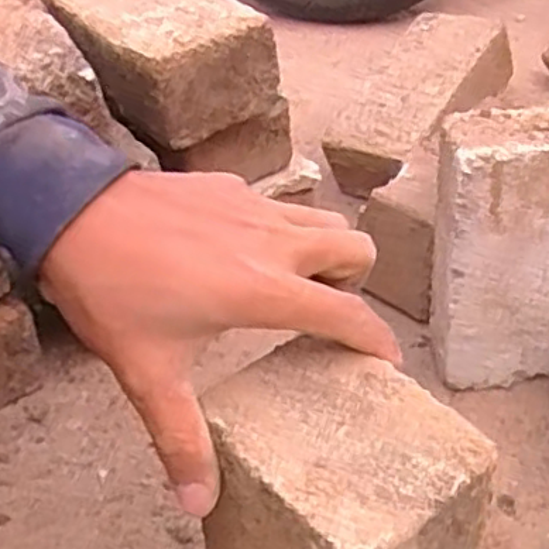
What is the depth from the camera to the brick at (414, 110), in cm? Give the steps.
Edge pixels: (326, 161), (500, 23)
Physical span parallel to the image plane ≈ 22.4 cm
Apparent span = √((500 - 326)² + (161 - 23)²) = 222 px
Focal length ≈ 810 px
Distance = focal length · physical span / apparent span = 810 · 22.4 / 222 = 81.7 cm
